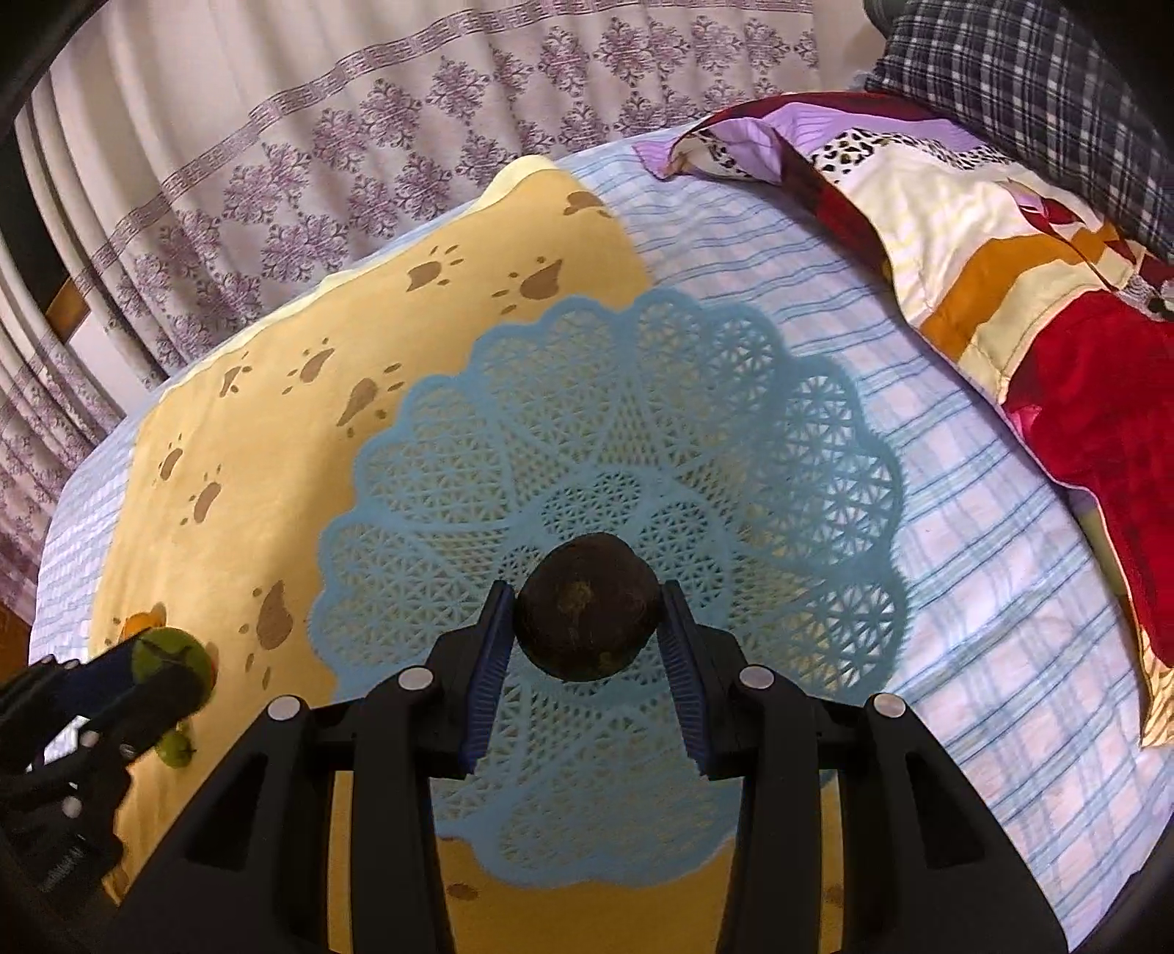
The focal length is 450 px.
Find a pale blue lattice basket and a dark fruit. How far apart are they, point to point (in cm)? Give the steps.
Pale blue lattice basket: at (670, 425), depth ≈ 19.3 cm
Dark fruit: at (588, 607), depth ≈ 10.8 cm
Difference across the image ≈ 6.6 cm
Depth difference = 19.3 - 10.8 = 8.5 cm
Distance = sqrt(difference across the image^2 + depth difference^2) = sqrt(6.6^2 + 8.5^2) = 10.8 cm
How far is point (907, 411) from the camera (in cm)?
18.1
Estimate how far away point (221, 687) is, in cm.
19.9
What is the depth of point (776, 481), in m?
0.156
